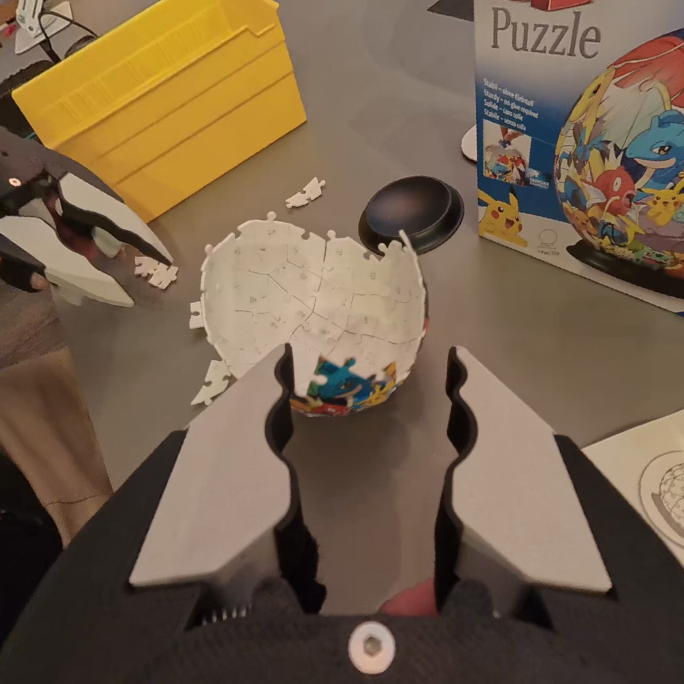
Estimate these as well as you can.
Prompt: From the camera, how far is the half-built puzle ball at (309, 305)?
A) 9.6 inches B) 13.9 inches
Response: A) 9.6 inches

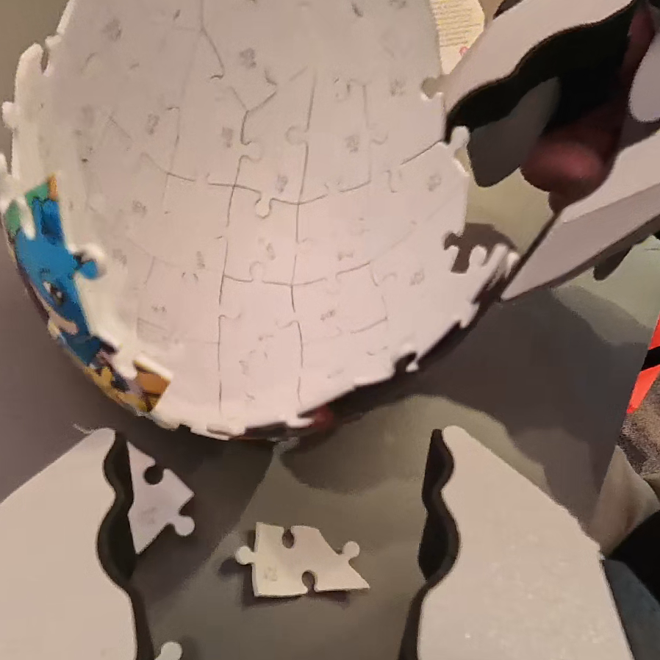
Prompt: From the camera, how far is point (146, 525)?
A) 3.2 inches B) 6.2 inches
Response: B) 6.2 inches

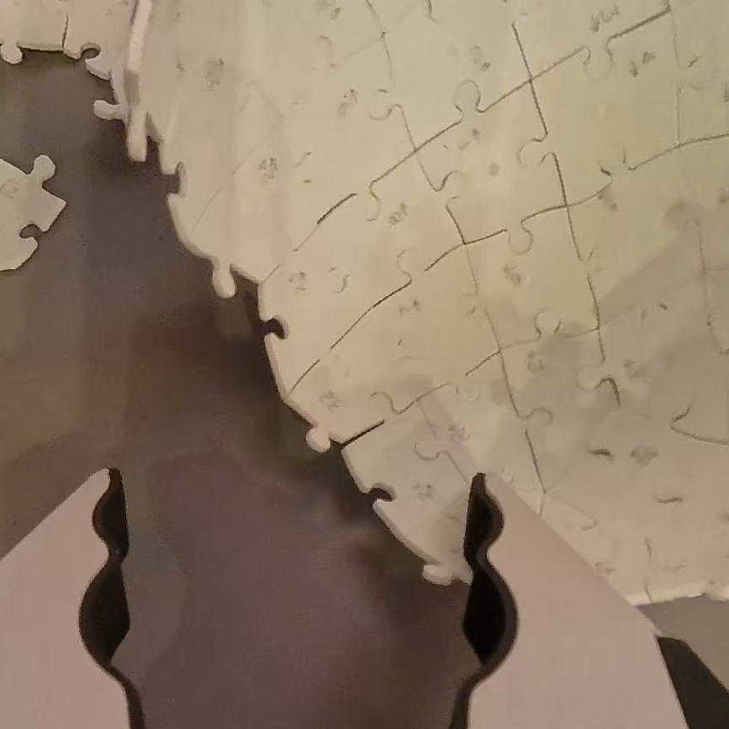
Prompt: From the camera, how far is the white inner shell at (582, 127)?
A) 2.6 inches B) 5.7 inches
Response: B) 5.7 inches

